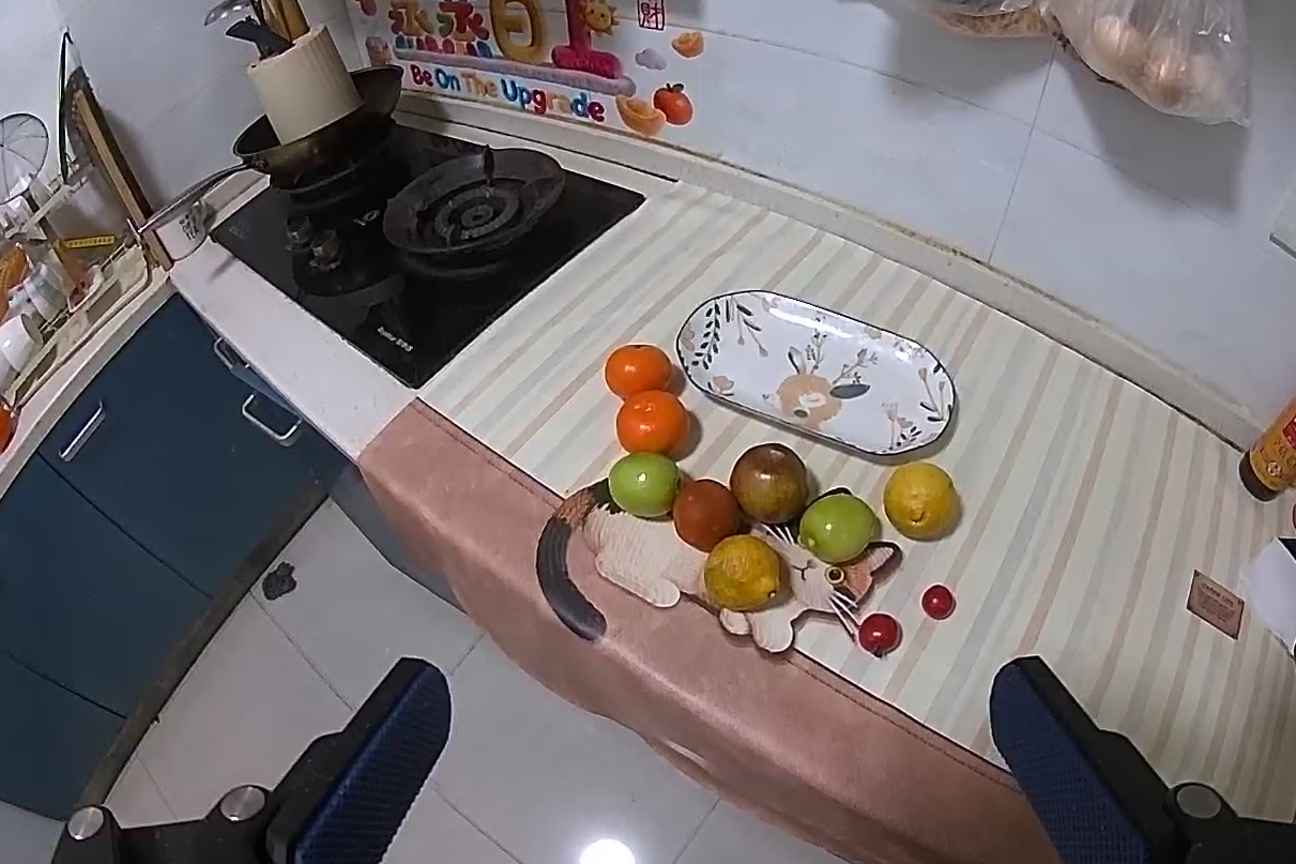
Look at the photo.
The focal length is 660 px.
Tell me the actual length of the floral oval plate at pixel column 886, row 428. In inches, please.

~11.2 in

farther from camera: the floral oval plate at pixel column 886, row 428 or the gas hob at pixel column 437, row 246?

the gas hob

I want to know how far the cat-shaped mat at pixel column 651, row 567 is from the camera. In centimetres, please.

~53.8 cm

